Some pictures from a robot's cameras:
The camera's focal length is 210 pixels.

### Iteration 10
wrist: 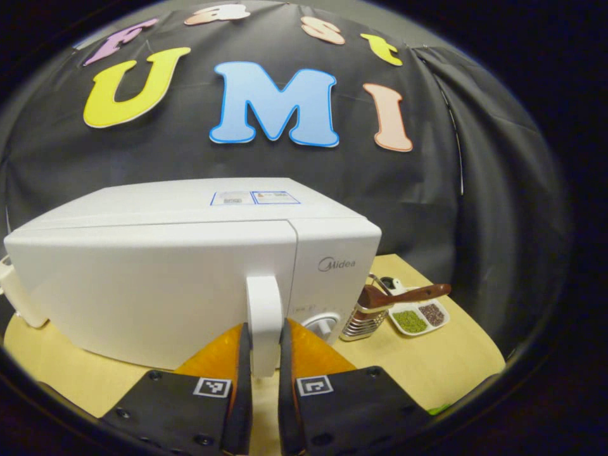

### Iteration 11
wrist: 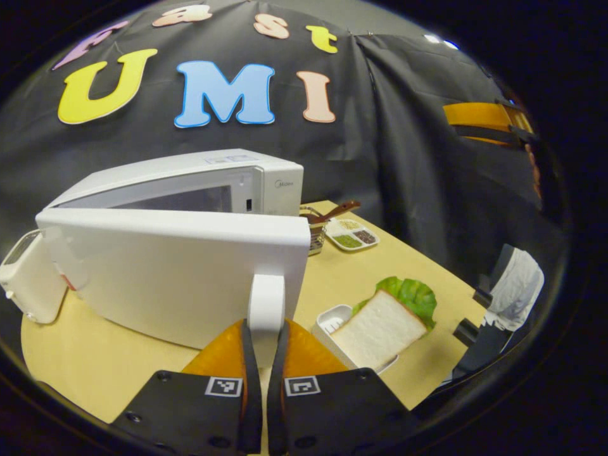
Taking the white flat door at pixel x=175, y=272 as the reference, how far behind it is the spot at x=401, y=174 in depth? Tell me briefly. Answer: 0.772 m behind.
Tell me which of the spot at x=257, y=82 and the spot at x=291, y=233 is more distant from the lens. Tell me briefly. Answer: The spot at x=257, y=82 is further away.
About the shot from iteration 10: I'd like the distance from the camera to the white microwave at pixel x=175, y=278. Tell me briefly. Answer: About 0.114 m.
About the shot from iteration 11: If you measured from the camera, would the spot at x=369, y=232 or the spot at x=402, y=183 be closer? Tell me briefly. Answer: Closer: the spot at x=369, y=232
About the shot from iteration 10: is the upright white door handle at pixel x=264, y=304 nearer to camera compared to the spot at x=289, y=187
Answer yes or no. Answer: Yes
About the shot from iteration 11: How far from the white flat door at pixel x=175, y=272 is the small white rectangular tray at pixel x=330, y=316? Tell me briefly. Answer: Just about 0.302 m.
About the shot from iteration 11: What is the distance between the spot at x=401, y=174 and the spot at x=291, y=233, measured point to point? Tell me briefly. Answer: Estimated: 0.975 m.
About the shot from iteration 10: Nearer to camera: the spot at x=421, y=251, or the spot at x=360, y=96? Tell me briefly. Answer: The spot at x=360, y=96 is the nearer one.
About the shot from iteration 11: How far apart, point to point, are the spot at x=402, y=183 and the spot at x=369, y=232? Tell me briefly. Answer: About 0.456 m.
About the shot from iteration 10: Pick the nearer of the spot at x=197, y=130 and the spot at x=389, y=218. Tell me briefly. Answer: The spot at x=197, y=130 is closer.
